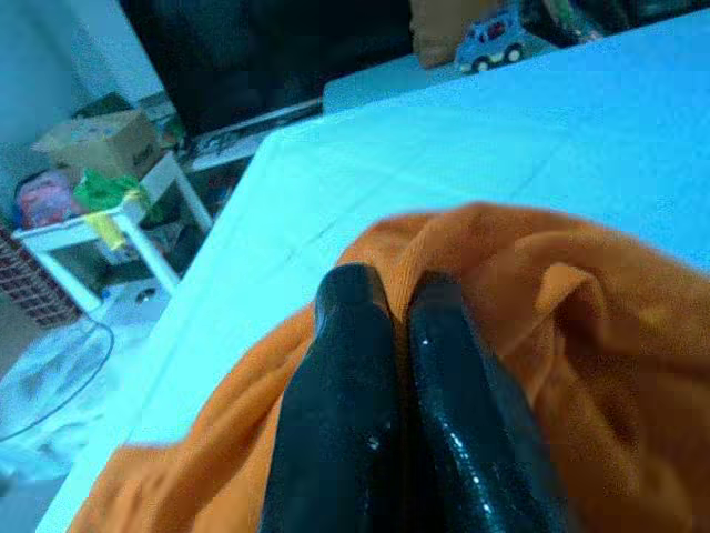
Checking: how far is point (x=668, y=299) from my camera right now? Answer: 10.4 centimeters
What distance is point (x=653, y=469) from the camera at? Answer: 9.6 centimeters
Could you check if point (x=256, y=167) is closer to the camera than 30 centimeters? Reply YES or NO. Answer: NO
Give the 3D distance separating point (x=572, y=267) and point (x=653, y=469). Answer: 4.7 centimeters
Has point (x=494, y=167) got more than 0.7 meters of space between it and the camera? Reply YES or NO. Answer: NO
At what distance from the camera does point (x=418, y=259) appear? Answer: 9.1 centimeters
